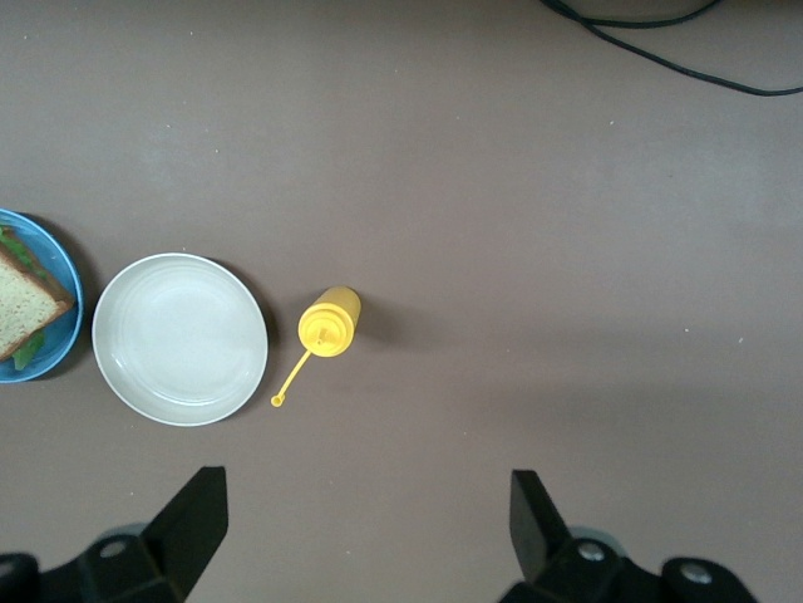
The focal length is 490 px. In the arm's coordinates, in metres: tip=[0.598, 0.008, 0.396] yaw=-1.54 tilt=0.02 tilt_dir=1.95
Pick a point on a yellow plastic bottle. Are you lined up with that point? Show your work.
Yellow plastic bottle: pixel (328, 323)
Spot straight below the gripper: (398, 313)
Gap right in the picture: about -0.056 m
Gap up in the picture: about 0.014 m (measured in the arm's xy plane; from this camera angle, the point appears below the landing spot)
Picture right, in the arm's axes = (cos(yaw), sin(yaw)) = (cos(-1.54), sin(-1.54)) = (0.031, -1.000)
Picture up, in the arm's axes = (-sin(yaw), cos(yaw)) = (1.000, 0.031)
Move = gap right * picture right + gap up * picture up = -0.056 * (0.031, -1.000) + 0.014 * (1.000, 0.031) = (0.012, 0.056) m
Goal = tip + move = (0.598, 0.008) + (0.012, 0.056) = (0.610, 0.064) m
Distance to move = sqrt(0.012^2 + 0.056^2) = 0.057 m
Lined up (within 0.02 m)? 0.057 >= 0.02, so no
